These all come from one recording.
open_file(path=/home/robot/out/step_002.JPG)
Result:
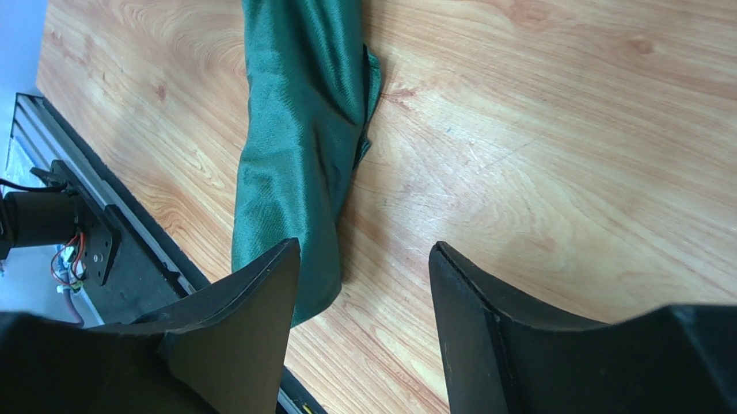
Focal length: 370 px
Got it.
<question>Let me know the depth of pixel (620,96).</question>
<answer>15.4 cm</answer>
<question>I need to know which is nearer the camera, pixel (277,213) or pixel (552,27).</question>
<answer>pixel (552,27)</answer>
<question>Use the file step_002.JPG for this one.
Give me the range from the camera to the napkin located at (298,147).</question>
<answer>20.8 cm</answer>
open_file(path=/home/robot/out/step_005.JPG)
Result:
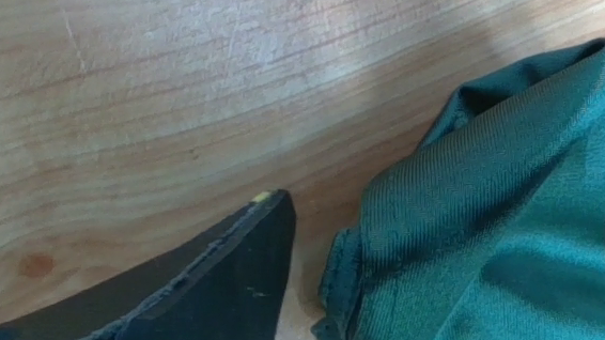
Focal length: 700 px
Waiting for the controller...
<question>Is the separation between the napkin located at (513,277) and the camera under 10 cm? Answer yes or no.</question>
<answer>no</answer>
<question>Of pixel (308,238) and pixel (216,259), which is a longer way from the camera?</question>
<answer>pixel (308,238)</answer>
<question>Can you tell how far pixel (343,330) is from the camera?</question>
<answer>16.1 cm</answer>
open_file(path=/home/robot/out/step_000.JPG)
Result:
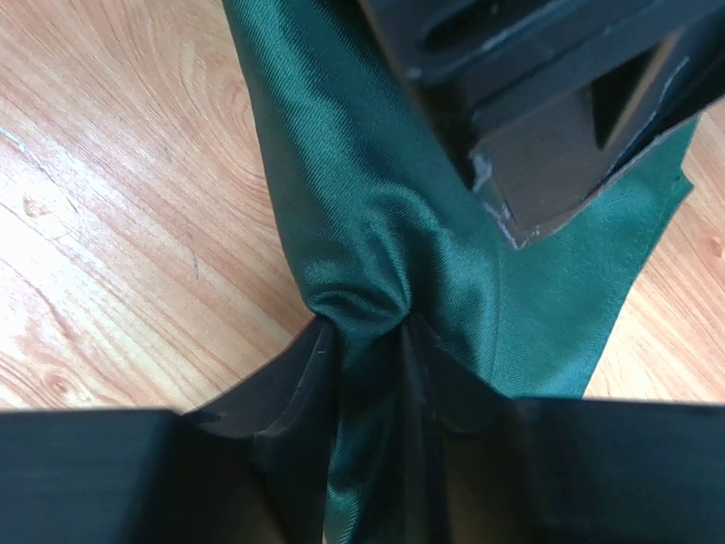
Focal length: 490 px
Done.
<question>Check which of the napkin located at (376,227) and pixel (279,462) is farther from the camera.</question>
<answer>the napkin located at (376,227)</answer>
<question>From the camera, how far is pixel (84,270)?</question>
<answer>13.3 cm</answer>
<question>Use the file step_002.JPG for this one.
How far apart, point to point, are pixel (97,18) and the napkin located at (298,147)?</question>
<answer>40.6 cm</answer>
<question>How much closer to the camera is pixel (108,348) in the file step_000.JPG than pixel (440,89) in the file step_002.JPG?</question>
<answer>6.3 cm</answer>
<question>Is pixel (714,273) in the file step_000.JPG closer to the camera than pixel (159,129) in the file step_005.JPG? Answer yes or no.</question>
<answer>no</answer>
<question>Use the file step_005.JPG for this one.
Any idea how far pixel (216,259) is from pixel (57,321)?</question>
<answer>2.5 cm</answer>
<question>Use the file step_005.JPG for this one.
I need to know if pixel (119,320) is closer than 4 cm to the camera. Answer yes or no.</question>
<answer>no</answer>
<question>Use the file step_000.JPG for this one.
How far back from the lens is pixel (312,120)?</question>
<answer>12.7 cm</answer>
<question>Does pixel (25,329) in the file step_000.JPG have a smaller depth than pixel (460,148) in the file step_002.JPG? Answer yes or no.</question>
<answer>yes</answer>
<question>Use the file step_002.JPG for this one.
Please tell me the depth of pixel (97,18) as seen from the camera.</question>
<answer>43.4 cm</answer>
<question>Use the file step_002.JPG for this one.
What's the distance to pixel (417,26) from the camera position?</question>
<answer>20.6 cm</answer>
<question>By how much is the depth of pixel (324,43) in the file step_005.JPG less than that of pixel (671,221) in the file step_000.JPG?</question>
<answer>4.1 cm</answer>
